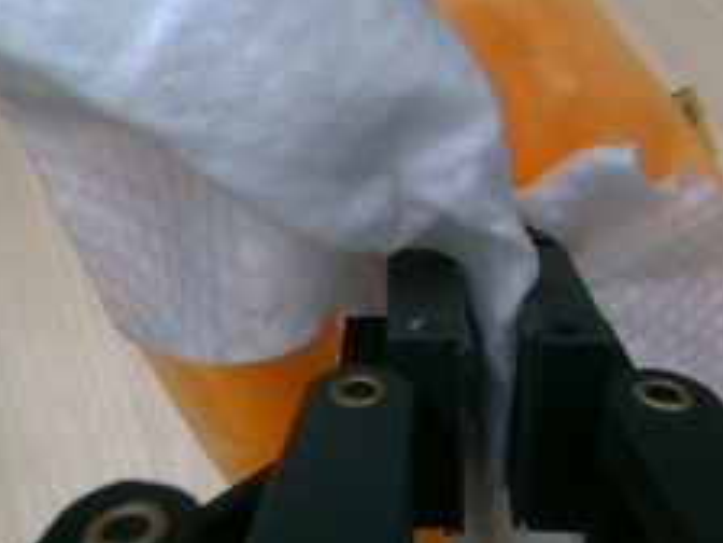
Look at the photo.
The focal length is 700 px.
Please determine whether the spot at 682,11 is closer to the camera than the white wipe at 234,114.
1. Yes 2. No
2.
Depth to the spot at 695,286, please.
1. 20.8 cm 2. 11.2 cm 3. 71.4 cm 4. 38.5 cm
2.
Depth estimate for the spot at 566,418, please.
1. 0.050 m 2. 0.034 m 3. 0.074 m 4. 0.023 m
3.
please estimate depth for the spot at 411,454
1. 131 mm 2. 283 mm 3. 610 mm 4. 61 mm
4.
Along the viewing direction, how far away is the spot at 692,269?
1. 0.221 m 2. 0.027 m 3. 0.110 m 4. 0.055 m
3.
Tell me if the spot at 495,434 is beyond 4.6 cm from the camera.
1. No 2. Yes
2.
